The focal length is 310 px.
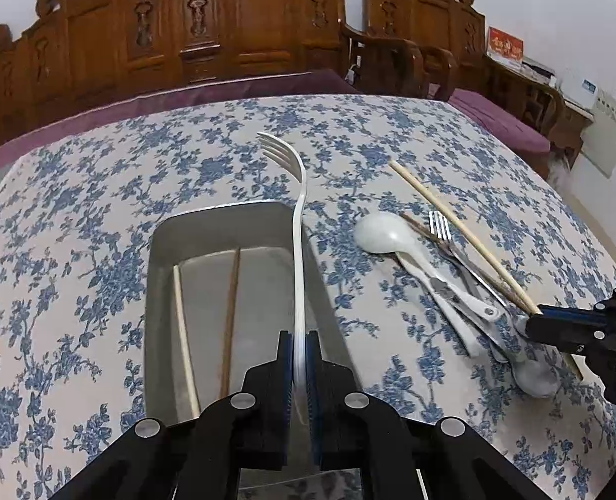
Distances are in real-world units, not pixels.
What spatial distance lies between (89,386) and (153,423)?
0.19m

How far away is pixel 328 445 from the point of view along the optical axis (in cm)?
6.4

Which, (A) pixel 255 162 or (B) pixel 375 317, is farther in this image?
(A) pixel 255 162

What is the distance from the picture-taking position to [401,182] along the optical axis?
39.2 centimetres

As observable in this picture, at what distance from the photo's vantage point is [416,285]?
0.910 feet

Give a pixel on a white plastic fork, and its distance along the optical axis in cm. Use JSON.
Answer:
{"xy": [299, 223], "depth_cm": 15.4}

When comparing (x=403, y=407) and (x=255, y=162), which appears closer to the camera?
(x=403, y=407)

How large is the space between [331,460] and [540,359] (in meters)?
0.27

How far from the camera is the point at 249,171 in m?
0.39

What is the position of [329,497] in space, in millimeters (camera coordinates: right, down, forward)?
(15, 158, 151)

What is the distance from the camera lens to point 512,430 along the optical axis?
6.98 inches

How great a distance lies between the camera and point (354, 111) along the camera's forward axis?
56.4 cm

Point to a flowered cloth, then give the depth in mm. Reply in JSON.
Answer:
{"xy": [63, 243], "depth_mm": 279}

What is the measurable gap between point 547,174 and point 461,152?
100.9 centimetres

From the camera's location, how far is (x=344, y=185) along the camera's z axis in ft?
1.24

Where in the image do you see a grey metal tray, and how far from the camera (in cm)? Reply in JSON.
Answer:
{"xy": [159, 274], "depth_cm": 22.2}

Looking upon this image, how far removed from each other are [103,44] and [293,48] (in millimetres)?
784

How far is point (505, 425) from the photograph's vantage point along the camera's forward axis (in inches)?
7.13

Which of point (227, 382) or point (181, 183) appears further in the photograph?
point (181, 183)

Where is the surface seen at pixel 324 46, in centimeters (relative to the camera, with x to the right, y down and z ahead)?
(7.3, -84.9, 108.2)
